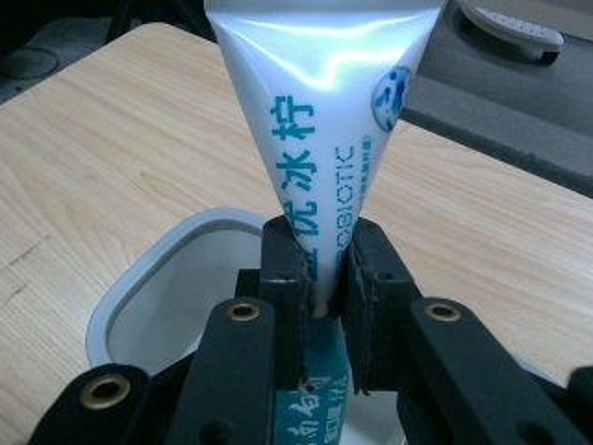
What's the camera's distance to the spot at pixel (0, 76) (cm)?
approximately 132 cm
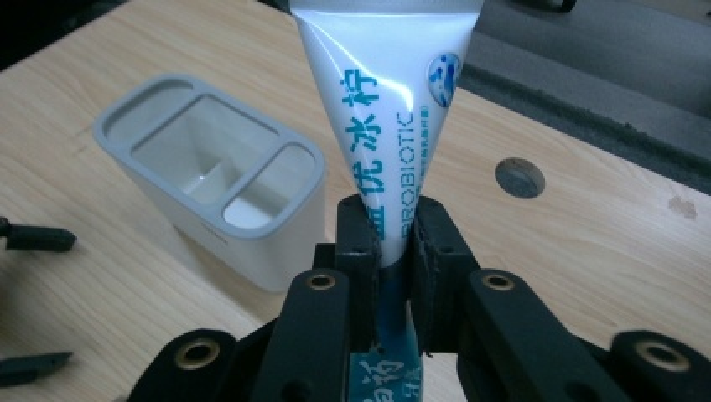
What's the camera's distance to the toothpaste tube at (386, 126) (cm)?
approximately 8 cm
